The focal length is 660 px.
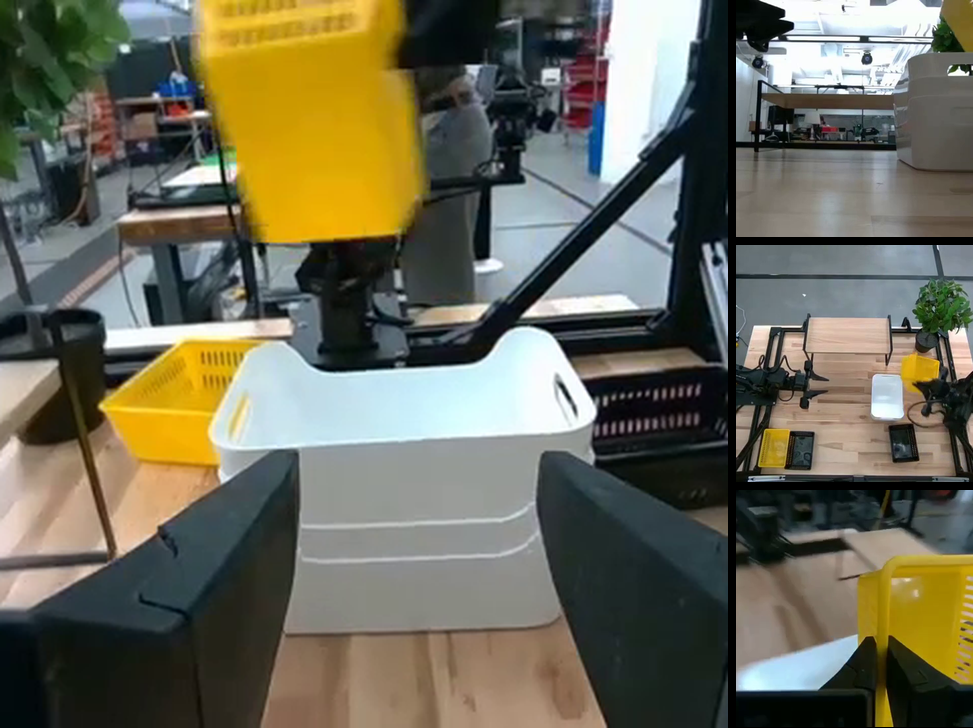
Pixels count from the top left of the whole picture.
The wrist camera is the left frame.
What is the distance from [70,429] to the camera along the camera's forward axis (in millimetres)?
606

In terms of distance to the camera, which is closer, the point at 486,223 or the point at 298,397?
the point at 298,397

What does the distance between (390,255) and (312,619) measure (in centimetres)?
40.0

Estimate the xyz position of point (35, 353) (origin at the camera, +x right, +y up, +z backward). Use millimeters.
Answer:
(-287, 10, -573)

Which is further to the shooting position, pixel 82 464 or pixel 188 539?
pixel 82 464

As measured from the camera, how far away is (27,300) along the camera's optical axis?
58.2 cm

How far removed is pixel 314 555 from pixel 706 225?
21.07 inches

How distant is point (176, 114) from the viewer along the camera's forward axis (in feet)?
14.346

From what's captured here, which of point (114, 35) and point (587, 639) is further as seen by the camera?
point (114, 35)

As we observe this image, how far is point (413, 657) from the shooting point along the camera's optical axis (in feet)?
1.159

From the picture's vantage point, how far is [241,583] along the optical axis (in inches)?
2.80

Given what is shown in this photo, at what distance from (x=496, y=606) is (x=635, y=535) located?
301mm

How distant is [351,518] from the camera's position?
13.22 inches

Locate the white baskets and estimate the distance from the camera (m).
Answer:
[415, 476], 0.321 m

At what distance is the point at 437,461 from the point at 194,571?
0.846 ft

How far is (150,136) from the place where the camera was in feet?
14.575

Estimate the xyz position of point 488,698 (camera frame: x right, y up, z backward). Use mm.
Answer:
(63, -169, -327)

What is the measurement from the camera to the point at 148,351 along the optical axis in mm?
757
